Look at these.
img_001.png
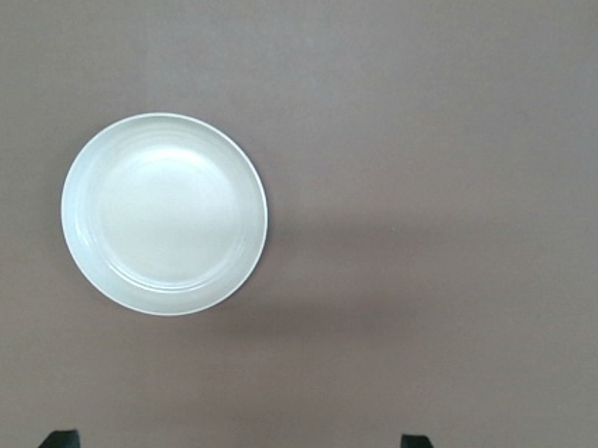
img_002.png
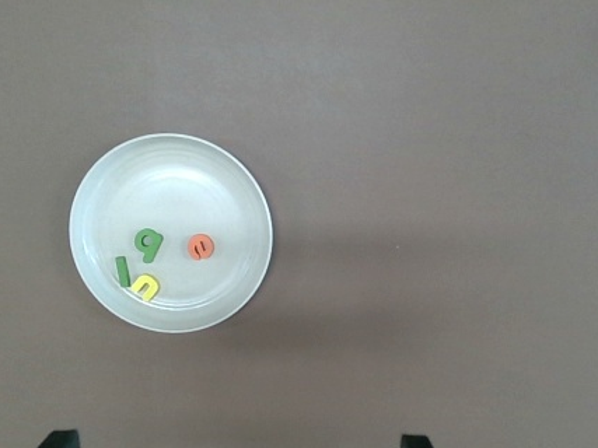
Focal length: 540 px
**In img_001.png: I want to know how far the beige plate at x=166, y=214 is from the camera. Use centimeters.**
54.2

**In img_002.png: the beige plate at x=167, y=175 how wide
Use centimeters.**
19.9

